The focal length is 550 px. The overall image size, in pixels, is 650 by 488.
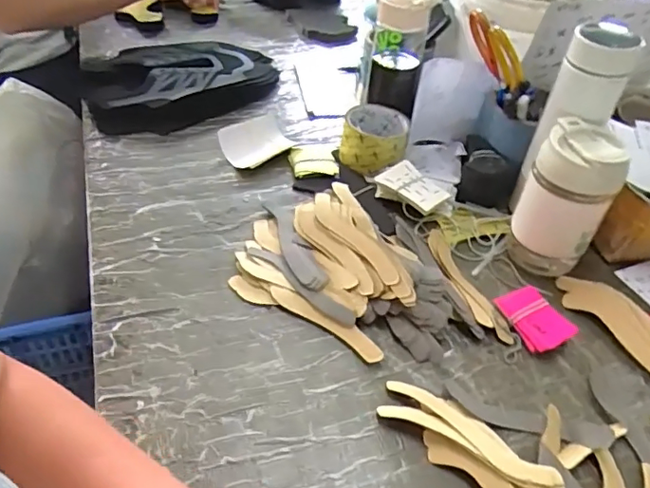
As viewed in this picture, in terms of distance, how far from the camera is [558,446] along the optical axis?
46.6 cm

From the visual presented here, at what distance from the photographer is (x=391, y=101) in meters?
0.763

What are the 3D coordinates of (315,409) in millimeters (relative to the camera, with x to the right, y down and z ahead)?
(-8, 144, 478)

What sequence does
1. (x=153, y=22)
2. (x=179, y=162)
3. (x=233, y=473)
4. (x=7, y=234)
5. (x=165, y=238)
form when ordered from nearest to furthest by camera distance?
(x=233, y=473) → (x=165, y=238) → (x=179, y=162) → (x=7, y=234) → (x=153, y=22)

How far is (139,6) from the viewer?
1079 mm

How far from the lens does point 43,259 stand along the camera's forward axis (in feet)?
2.768

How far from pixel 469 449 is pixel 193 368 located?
0.248 metres

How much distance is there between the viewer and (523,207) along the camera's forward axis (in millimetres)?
603

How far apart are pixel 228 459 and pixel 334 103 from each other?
73.1 cm

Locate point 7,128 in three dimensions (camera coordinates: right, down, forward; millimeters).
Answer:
(-459, -167, 772)

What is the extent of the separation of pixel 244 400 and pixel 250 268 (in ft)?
0.514

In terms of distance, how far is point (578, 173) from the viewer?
53.1 cm

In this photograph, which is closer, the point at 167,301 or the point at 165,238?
the point at 167,301

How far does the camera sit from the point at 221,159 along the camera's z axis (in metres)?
0.750

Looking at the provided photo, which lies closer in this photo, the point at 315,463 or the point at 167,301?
the point at 315,463

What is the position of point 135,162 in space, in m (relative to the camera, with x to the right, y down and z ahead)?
(-0.260, -0.111, 0.738)

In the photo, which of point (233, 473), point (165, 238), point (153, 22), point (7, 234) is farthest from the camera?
point (153, 22)

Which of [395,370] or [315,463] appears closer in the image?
[315,463]

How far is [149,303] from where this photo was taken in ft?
1.807

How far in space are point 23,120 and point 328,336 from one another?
591 mm

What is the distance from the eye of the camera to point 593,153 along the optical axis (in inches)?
21.00

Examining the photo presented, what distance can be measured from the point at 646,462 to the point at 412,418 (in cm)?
19.2

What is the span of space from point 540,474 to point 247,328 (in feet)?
0.921
